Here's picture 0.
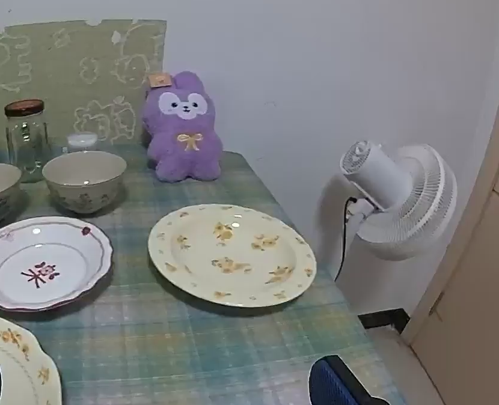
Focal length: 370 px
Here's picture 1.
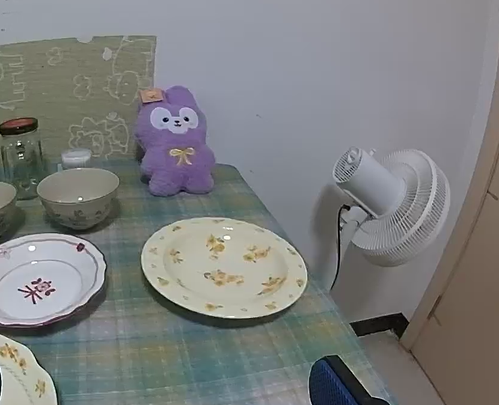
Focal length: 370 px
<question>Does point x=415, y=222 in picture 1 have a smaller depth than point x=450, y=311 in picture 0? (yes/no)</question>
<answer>Yes</answer>
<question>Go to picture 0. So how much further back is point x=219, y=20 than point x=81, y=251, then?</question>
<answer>Roughly 26.7 centimetres</answer>
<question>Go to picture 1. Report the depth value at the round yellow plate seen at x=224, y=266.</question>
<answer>Roughly 48.6 centimetres</answer>
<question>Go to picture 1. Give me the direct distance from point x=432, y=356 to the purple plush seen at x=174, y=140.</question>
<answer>Roughly 127.1 centimetres</answer>
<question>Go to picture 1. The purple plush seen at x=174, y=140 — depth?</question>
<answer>Roughly 65.1 centimetres</answer>
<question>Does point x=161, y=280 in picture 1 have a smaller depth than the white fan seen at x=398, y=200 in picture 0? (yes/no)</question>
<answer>Yes</answer>
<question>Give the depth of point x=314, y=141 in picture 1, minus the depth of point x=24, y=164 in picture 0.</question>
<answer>35.2 centimetres</answer>
